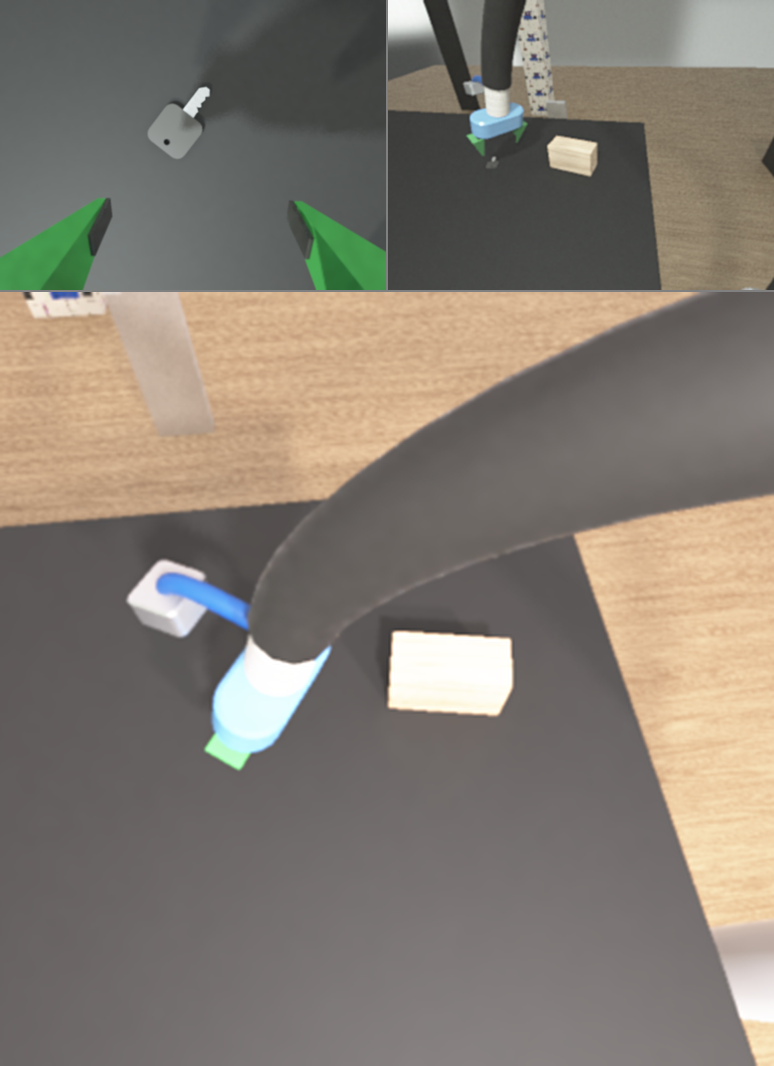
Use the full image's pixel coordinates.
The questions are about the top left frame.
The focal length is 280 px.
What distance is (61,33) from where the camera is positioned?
0.17 m

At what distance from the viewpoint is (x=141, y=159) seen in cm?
17.8

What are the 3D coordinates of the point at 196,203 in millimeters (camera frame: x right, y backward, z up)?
(2, -179, -37)

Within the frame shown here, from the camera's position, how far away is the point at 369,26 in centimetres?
16.0

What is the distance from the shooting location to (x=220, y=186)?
177mm

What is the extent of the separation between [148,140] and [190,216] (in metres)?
0.06

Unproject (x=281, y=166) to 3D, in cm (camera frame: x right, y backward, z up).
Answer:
(5.4, -17.3, -1.3)

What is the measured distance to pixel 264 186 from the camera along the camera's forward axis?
175 millimetres

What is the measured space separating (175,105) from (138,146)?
1.37 inches

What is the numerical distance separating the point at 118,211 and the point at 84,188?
0.087 feet

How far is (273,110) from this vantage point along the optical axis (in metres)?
0.17

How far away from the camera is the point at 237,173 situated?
0.17 metres

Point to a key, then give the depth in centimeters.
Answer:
(178, 126), 17.1 centimeters

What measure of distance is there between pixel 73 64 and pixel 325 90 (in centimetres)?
15.2

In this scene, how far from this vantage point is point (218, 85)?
0.17 m
